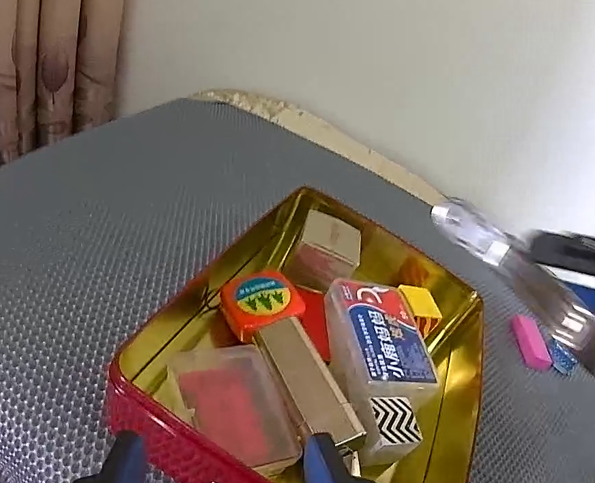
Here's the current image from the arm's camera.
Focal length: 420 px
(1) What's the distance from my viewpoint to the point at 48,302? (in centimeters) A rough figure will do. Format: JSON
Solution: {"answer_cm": 23}
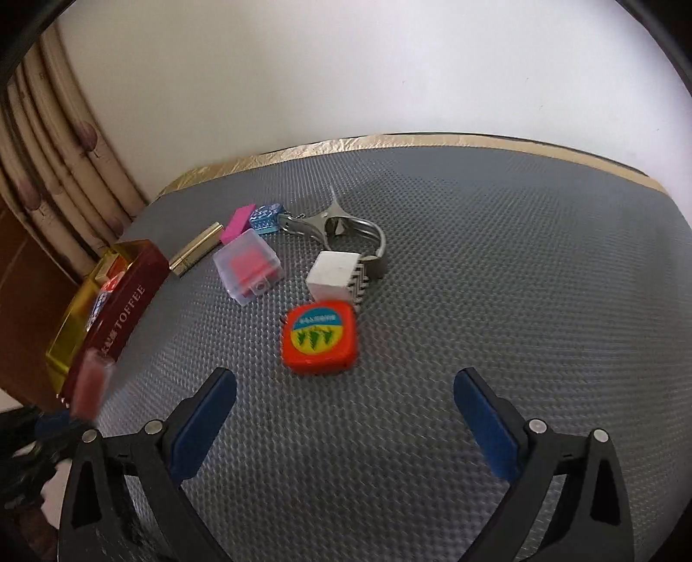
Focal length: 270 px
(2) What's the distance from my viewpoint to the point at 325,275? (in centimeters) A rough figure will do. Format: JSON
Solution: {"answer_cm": 19}
